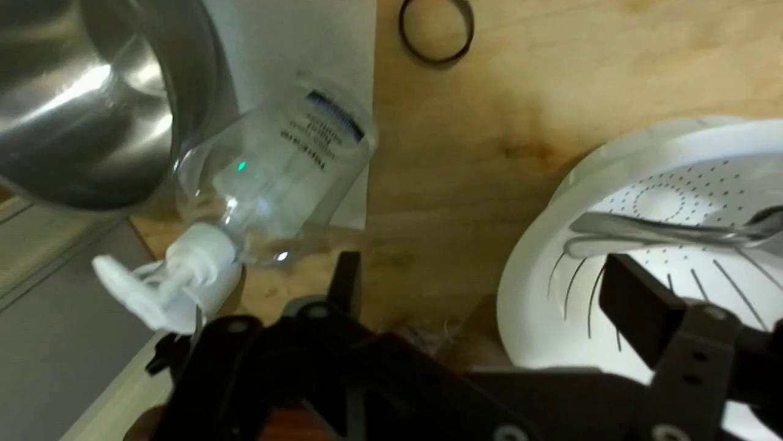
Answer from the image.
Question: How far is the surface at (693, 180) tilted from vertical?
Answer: 82°

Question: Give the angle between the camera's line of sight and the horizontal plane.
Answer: 54°

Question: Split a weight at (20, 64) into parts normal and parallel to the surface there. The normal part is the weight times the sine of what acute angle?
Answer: 18°

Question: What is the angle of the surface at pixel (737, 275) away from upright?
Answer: 35°

